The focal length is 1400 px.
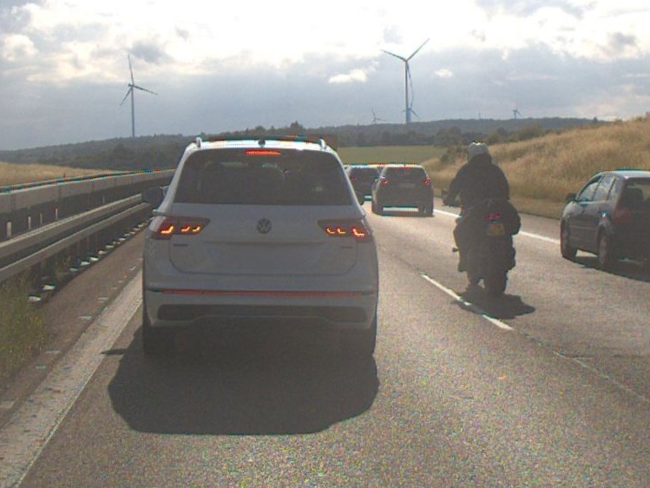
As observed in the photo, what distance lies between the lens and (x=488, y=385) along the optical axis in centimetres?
994

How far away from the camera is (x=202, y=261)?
10.1 metres

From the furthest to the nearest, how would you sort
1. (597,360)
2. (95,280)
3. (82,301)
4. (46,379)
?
(95,280), (82,301), (597,360), (46,379)

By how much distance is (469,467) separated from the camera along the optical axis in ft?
23.3

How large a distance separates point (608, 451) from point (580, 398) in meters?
1.63

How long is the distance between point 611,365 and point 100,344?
411 centimetres

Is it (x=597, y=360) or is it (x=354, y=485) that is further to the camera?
(x=597, y=360)

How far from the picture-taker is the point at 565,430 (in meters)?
8.22

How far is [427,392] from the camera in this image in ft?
30.8

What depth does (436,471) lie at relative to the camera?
6.94m

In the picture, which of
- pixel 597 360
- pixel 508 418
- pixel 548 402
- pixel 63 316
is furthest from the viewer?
pixel 63 316

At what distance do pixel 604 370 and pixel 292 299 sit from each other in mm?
2389

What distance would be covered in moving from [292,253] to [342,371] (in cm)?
91

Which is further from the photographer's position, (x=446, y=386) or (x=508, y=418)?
(x=446, y=386)

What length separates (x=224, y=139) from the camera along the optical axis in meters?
10.3

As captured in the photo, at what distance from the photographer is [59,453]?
23.9 ft

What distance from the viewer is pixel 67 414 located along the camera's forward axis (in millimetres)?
8403

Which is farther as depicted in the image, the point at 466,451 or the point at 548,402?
the point at 548,402

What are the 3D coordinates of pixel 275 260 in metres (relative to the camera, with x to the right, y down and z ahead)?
(-0.36, 0.11, 10.11)

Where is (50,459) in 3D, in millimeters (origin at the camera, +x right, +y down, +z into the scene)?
(-1398, 1045, 7147)

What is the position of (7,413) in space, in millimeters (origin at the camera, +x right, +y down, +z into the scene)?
(-1913, 971, 8413)

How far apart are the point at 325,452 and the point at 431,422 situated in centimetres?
113

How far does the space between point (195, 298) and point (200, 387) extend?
34.5 inches
